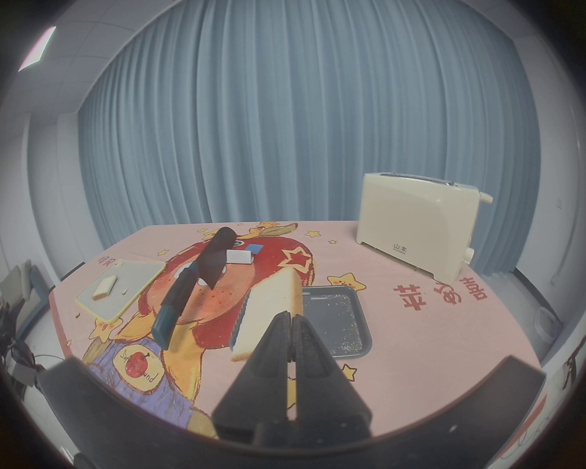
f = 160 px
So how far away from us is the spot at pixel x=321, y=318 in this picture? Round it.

0.19 metres

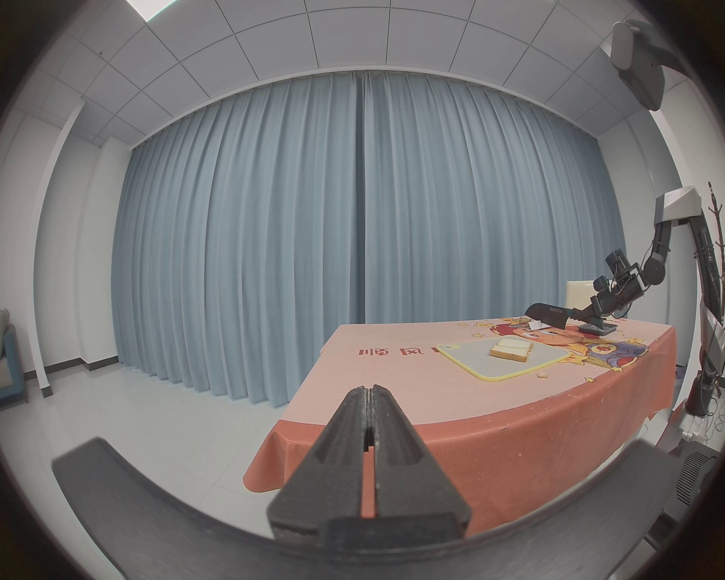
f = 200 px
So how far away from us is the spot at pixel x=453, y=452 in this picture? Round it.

0.15 metres

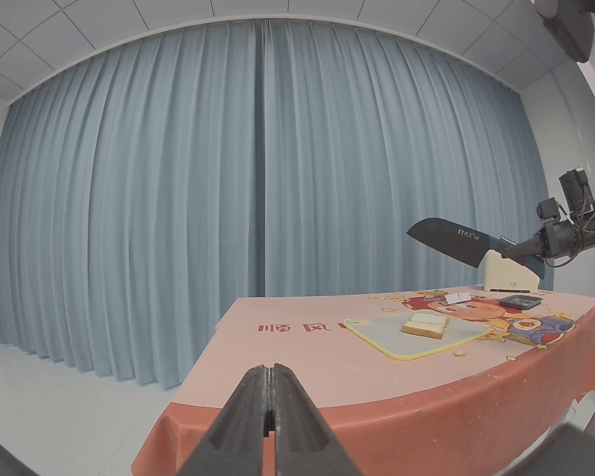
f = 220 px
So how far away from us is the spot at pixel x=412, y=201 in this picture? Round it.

1.41 metres

